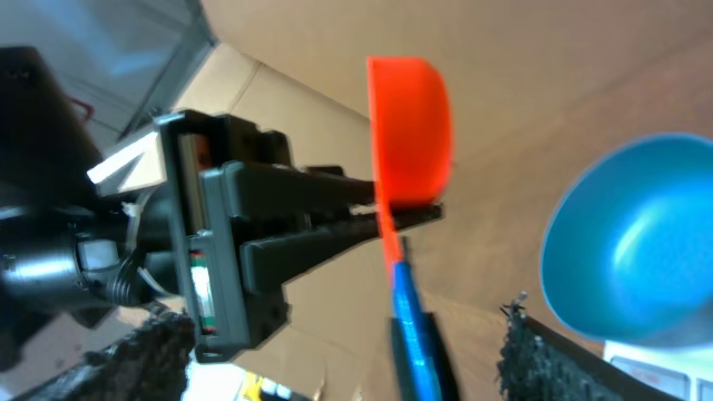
Which direction in the image, down or up, should the red scoop located at <411, 123> be moved toward the blue bowl located at <635, 245>?
down

To get to the blue bowl located at <635, 245> in this view, which way must the red scoop located at <411, 123> slide, left or right?
right

camera-relative depth of the blue bowl located at <635, 245> versus the red scoop located at <411, 123>: closer or farther?
farther

